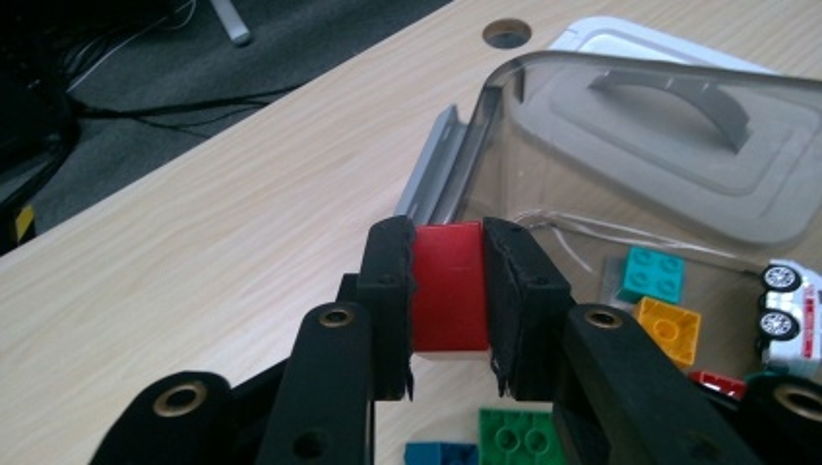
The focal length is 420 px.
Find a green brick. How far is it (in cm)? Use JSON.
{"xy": [518, 436], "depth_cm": 23.4}
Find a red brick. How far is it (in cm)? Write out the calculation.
Location: (446, 285)
Opposite edges: (445, 225), (451, 350)
Size in pixels = √((451 - 445)² + (350 - 225)²) = 125 px
Physical size ≈ 3.2 cm
Depth = focal length × physical size / size in pixels = 420 × 3.2 / 125 = 10.8 cm
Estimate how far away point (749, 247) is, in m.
0.285
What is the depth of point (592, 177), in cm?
33.3
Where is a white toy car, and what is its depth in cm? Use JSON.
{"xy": [788, 310], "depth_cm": 22.5}
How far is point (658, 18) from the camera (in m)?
0.412
